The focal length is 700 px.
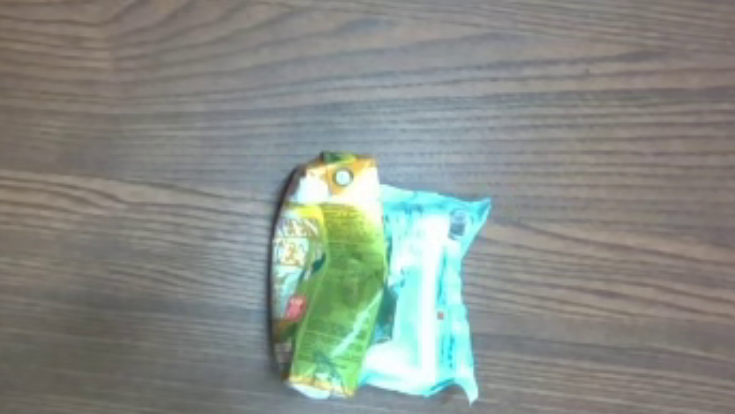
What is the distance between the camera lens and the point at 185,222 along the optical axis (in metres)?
0.423

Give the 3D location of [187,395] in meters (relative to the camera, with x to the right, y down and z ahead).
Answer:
(-0.110, 0.116, 0.410)

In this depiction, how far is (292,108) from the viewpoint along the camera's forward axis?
445 millimetres

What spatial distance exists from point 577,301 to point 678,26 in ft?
0.630

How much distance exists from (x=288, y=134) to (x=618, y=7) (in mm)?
231

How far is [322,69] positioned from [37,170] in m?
0.190

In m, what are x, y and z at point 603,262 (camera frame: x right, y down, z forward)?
(0.147, 0.037, 0.471)

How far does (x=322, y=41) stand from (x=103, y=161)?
158 mm

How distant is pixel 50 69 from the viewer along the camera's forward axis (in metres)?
0.418

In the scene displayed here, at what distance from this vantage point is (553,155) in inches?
18.66

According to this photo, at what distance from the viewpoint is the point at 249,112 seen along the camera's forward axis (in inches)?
17.30

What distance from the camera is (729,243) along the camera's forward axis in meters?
0.489

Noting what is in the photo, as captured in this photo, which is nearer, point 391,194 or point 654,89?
point 391,194

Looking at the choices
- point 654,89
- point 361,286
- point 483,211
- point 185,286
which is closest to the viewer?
point 361,286

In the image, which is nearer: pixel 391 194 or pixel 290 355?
pixel 290 355

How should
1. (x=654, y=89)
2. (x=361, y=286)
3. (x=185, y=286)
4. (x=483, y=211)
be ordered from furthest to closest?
(x=654, y=89) > (x=483, y=211) > (x=185, y=286) > (x=361, y=286)

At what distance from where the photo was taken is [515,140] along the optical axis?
1.543 ft

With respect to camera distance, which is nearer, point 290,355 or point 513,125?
point 290,355

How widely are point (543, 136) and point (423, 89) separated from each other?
0.083 meters

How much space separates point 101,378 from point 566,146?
328 mm

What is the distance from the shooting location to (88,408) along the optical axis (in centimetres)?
39.7

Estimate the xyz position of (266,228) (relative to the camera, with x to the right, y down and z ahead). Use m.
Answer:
(-0.064, 0.013, 0.432)

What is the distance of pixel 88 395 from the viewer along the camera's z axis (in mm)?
398
